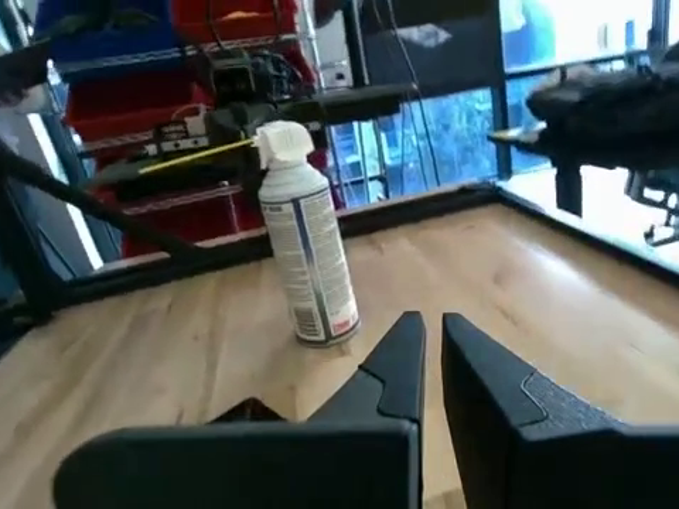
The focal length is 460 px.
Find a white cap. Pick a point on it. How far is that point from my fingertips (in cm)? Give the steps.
Where the fingertips would meet: at (442, 334), depth: about 10.9 cm
White cap: at (286, 146), depth: about 40.2 cm
Forward = object depth - fingertip depth = 40.2 - 10.9 = 29.3 cm
Right of the fingertips: about -10.9 cm
Down from the fingertips: about -11.6 cm
Total distance = sqrt(forward^2 + right^2 + down^2) = sqrt(29.3^2 + (-10.9)^2 + (-11.6)^2) = 33.3 cm
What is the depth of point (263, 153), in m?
0.40
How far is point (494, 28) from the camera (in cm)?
320.7
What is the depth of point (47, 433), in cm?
39.2
